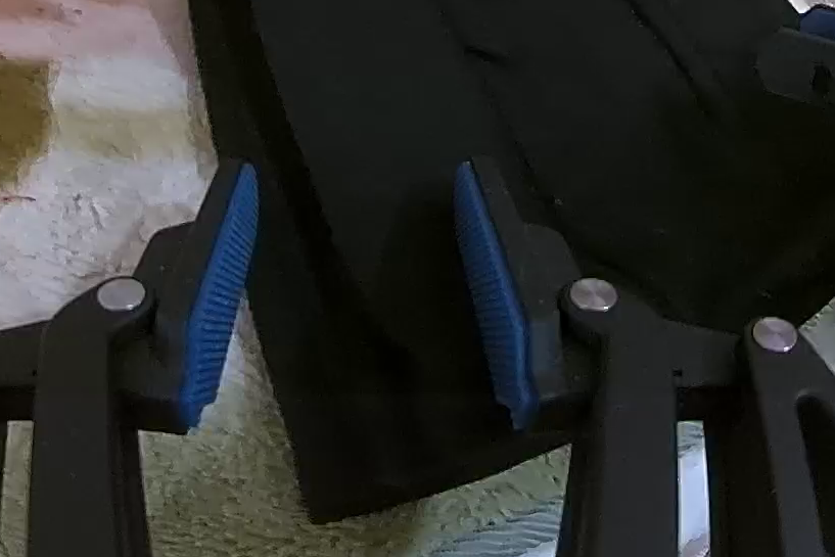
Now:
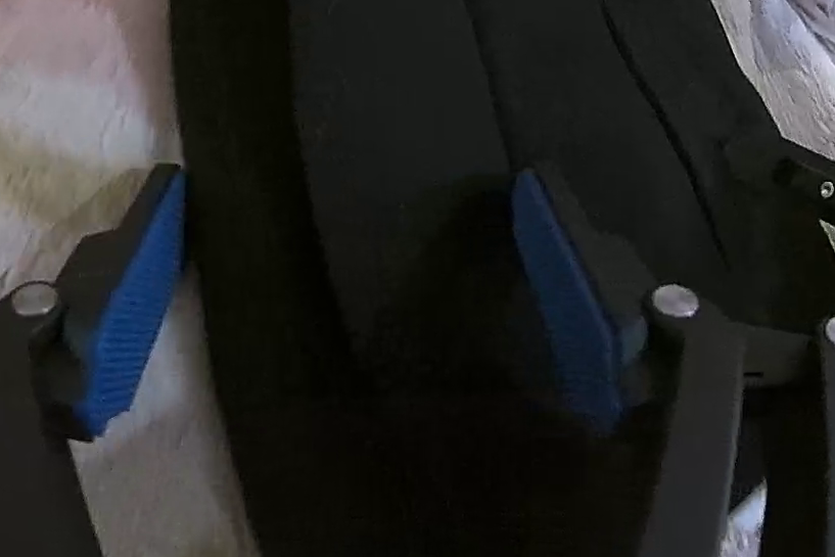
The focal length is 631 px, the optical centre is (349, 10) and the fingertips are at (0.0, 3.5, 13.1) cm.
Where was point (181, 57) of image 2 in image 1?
[198, 31]
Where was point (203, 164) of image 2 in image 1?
[219, 105]
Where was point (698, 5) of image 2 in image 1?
out of view
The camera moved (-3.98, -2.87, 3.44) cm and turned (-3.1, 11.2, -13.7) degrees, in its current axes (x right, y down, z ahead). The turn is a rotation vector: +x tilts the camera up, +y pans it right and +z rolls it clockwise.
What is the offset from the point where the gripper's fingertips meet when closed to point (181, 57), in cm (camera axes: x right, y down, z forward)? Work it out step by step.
Same point in image 1: (198, 31)
Lens distortion: small
With the camera's turn undone = (198, 31) rotated by (3.1, -11.2, 13.7) degrees = (64, -57)
Shift in x = 64 - 181 = -117 px
Pixels from centre = 64 - 349 = -285 px
Depth = (focal length · move right - pixels from centre · move ahead) / shift = (631 · (-3.98) - (-285) · 3.44) / (-117) = (-2511.38 - (-980.4)) / (-117) = -1530.98 / (-117) = 13.1 cm
Right of the camera = (x - centre x) · depth / focal length = (181 - 349) · 13.1 / 631 = -3.5 cm
Down from the camera = (y - centre y) · depth / focal length = (57 - 10) · 13.1 / 631 = 1.0 cm
Offset = (right, down, depth) - fingertips = (-3.5, 1.0, 13.1) - (0.0, 3.5, 13.1) = (-3.5, -2.5, 0.0) cm
Between the fingers? no
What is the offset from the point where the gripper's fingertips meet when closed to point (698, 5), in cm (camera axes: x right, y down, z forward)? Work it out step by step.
Same point in image 1: out of view, so can't triangulate
Estimated depth ≈ 22.0 cm
Right of the camera ≈ 13.7 cm
Down from the camera ≈ -0.2 cm
Offset = (right, down, depth) - fingertips = (13.7, -0.2, 22.0) - (0.0, 3.5, 13.1) = (13.7, -3.7, 8.9) cm
Between the fingers? no
